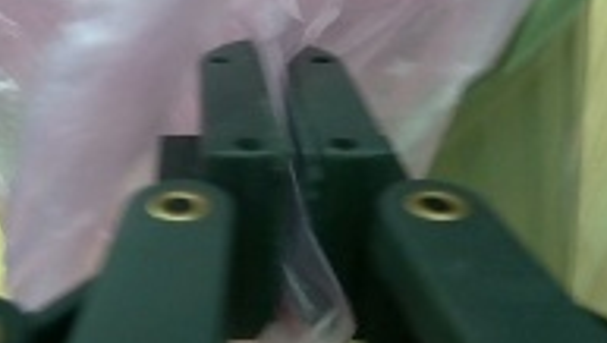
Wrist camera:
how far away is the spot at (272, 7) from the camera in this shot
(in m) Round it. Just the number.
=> 0.11
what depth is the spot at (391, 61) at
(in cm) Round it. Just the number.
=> 12
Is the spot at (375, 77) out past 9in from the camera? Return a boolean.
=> False
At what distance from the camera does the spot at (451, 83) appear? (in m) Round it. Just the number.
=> 0.12
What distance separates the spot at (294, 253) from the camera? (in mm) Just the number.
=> 88
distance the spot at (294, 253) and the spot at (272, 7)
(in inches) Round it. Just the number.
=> 2
